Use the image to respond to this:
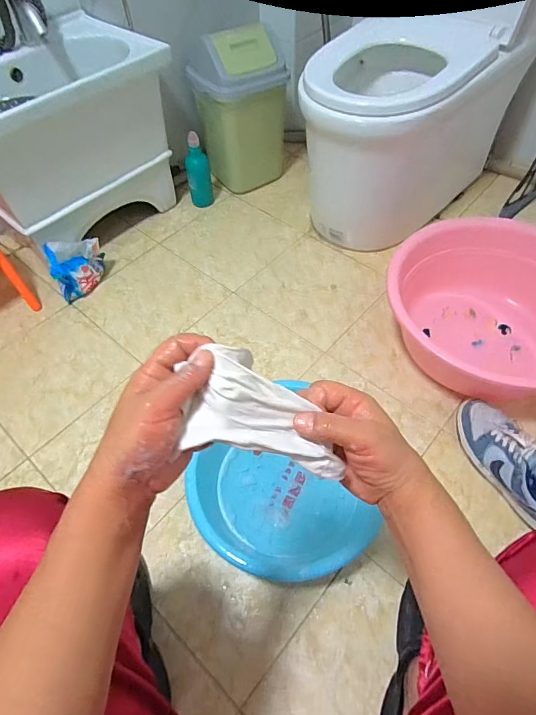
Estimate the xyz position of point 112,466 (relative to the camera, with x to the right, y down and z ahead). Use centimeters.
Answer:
(-10.4, 7.3, 28.9)

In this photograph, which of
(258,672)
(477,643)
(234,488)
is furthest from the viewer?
(234,488)

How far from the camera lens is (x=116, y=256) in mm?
1251

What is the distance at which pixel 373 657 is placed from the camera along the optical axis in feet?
2.283

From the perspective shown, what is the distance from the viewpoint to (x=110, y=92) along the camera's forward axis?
3.291 ft

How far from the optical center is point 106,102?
1.013m

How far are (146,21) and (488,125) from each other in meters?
0.923

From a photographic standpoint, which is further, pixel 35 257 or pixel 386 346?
pixel 35 257

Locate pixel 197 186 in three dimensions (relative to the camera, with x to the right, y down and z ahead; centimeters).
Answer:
(-21.4, -51.9, 131.5)

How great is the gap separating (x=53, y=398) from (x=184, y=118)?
0.893m

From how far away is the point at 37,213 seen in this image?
104.5cm

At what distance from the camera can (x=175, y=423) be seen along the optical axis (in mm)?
296

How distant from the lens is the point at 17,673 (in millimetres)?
256

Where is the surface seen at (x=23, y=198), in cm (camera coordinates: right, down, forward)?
(-56.5, -36.7, 100.0)

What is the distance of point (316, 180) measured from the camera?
1.121m

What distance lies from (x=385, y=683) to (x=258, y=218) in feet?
3.778

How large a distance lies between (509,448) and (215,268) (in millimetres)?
838

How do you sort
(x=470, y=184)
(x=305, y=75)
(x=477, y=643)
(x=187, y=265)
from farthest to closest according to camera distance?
(x=470, y=184) > (x=187, y=265) > (x=305, y=75) > (x=477, y=643)

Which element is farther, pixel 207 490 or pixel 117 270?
pixel 117 270

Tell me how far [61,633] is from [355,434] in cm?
23.0

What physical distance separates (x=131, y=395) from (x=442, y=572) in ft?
0.813

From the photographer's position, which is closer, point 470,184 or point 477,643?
point 477,643

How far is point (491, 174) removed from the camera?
135.4 centimetres
